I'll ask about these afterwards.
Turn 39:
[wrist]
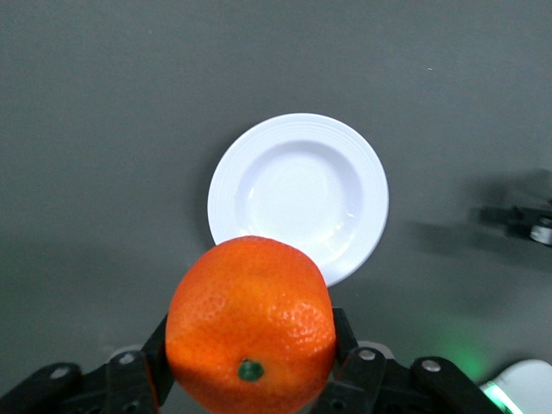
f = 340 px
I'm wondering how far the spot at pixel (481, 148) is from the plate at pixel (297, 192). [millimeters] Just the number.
264
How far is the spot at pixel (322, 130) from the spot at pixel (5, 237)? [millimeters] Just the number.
386
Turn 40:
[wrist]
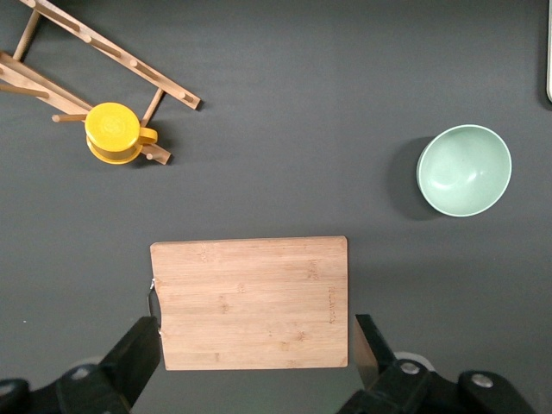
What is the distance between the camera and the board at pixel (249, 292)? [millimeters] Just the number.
574
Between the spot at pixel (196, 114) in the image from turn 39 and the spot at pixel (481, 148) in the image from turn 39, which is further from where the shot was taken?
spot at pixel (481, 148) in the image from turn 39
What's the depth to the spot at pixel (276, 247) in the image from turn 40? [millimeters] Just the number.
558
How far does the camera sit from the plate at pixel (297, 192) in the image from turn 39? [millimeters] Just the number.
415
